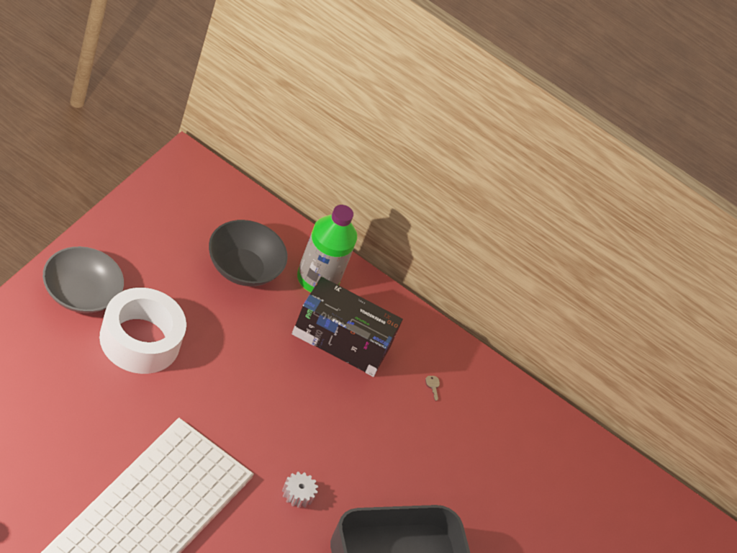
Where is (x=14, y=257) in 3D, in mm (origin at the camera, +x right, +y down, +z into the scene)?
(-654, -35, 3849)

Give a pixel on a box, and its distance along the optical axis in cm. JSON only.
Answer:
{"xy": [347, 326], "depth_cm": 294.7}

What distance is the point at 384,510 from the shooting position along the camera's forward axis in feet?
9.197

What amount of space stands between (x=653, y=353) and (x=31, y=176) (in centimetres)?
151.6

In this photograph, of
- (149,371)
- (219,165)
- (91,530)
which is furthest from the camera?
(219,165)

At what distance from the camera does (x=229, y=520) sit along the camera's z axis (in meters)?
2.782

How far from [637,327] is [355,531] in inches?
19.18

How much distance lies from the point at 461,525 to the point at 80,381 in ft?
1.831

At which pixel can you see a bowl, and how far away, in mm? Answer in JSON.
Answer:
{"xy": [247, 253], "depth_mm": 3070}

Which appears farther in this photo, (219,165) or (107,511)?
(219,165)

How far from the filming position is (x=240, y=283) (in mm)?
2997

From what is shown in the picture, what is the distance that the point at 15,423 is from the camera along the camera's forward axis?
9.155 ft

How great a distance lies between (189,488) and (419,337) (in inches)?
18.31

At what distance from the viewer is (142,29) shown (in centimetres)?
429.4

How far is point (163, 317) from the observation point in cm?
292.8

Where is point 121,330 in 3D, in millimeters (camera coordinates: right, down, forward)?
(-341, 74, 2870)

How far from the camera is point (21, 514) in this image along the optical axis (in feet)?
8.880

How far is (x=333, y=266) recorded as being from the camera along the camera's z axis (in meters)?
3.010

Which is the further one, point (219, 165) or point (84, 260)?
point (219, 165)
